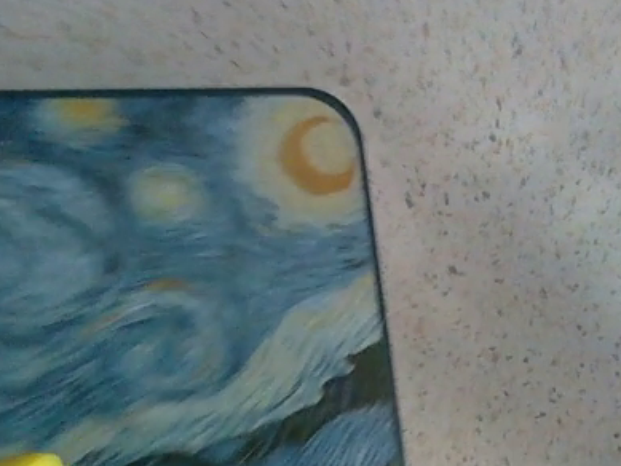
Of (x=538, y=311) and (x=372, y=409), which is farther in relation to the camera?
(x=538, y=311)

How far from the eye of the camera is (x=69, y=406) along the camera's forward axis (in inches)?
5.15

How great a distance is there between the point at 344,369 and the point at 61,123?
0.276ft

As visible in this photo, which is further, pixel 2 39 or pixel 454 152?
pixel 454 152

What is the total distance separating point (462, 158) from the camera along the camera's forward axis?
9.84 inches

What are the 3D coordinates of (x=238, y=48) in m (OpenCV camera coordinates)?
(-0.026, -0.068, 0.234)

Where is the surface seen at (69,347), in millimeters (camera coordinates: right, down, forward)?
(-51, 24, 132)

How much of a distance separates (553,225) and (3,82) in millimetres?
212

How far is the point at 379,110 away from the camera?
24.4cm

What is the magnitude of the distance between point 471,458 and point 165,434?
0.140m

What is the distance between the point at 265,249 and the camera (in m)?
0.147

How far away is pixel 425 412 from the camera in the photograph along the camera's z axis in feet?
0.749

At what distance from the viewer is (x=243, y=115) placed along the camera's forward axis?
15.0 centimetres

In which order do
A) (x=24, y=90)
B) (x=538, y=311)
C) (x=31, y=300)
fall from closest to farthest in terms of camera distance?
(x=31, y=300), (x=24, y=90), (x=538, y=311)

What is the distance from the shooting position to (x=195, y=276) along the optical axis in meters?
0.141

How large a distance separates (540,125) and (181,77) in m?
0.149

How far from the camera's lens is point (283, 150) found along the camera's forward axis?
15.2 cm

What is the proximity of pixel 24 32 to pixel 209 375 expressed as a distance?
0.476 feet

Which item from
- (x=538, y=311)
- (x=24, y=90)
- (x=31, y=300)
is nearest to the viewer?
(x=31, y=300)

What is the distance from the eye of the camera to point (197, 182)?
0.475 ft

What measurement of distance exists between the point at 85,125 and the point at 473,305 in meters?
0.160

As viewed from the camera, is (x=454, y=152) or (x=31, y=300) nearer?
(x=31, y=300)

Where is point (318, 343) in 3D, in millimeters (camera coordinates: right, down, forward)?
(2, 26, 146)
